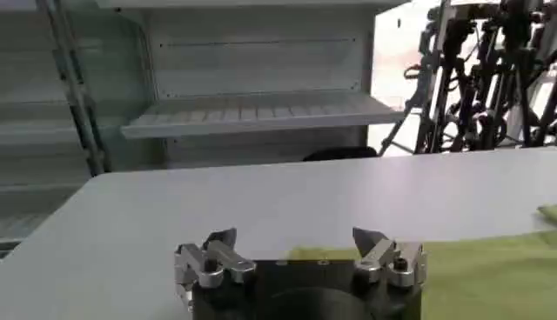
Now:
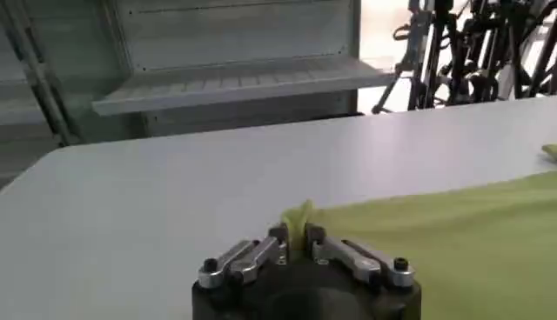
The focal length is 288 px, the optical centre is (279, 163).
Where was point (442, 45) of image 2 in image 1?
[450, 87]
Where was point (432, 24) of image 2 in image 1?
[440, 67]
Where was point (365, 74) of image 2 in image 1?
[376, 111]
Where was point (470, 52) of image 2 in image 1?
[478, 93]
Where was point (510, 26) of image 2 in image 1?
[517, 71]
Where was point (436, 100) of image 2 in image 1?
[445, 137]
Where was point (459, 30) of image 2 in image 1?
[467, 73]
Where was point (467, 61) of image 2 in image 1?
[475, 102]
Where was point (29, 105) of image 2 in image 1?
[67, 126]
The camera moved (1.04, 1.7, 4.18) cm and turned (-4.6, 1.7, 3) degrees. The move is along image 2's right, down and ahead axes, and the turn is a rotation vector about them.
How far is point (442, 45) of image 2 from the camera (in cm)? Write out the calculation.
Same point in image 1: (450, 87)
Lens distortion: small
Corrected for the turn = (450, 87) rotated by (4.6, -1.7, -3) degrees = (438, 54)
Parallax in y = 54 - 45 = 9 px, too small to triangulate
Estimated depth ~ 102.3 cm
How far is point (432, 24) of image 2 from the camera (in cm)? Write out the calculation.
Same point in image 1: (440, 67)
Lens distortion: small
Corrected for the turn = (440, 67) rotated by (4.6, -1.7, -3) degrees = (428, 34)
Parallax in y = 34 - 24 = 10 px
Pixels from centre = 34 - 163 = -129 px
Depth = (focal length * move down - pixels from centre * move ahead) / parallax = (288 * 1.7 - (-129) * 4.18) / 10 = (489.6 - (-539.22)) / 10 = 1028.82 / 10 = 102.9 cm
